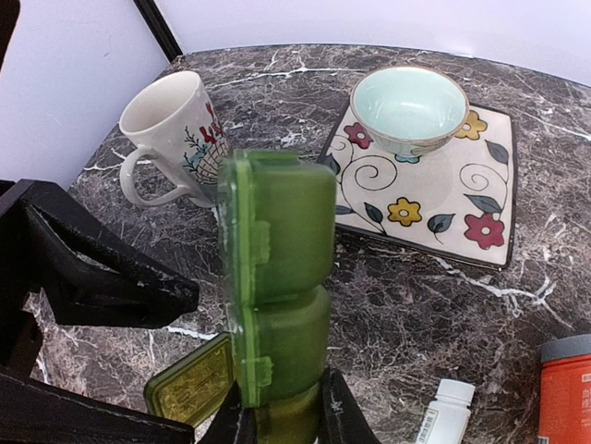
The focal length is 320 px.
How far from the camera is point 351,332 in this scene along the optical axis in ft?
0.836

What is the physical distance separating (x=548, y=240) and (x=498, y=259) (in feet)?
0.249

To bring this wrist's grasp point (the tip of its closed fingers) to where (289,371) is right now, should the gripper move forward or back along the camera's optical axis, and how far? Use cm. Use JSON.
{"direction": "back", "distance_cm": 2.9}

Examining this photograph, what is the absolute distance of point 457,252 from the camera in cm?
24.7

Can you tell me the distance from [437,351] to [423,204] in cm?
13.8

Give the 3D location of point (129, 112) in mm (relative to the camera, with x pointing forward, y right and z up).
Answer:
(285, -161, 113)

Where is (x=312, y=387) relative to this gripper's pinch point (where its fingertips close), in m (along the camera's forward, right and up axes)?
(-0.022, 0.006, 0.011)

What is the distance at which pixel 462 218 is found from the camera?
0.268 m

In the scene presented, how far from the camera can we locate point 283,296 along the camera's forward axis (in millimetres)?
61

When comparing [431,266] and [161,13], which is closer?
[431,266]

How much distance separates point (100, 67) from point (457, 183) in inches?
26.68

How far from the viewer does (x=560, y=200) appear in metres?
0.251

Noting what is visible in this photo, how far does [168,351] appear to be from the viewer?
11.28 inches

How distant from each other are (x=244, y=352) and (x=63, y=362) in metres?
0.402

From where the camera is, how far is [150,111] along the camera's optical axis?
11.74 inches

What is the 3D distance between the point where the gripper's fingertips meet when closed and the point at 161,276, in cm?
5.7

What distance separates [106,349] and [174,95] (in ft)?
0.959

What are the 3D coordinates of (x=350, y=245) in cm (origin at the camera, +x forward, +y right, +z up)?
(29.6, 6.0, -2.2)

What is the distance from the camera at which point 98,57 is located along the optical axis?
20.39 inches

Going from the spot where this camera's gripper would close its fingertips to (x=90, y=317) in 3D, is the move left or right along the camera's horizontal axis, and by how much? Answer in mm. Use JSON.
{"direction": "left", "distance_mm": 84}

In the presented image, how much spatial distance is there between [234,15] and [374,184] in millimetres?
487

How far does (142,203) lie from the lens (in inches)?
10.77

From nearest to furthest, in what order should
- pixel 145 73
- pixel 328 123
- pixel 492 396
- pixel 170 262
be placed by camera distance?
pixel 492 396 < pixel 170 262 < pixel 328 123 < pixel 145 73

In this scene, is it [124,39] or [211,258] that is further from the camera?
[124,39]

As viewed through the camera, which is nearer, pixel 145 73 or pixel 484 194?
pixel 484 194

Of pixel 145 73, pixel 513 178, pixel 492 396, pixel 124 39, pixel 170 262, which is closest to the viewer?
pixel 492 396

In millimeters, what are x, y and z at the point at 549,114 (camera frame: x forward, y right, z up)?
(307, 355, 146)
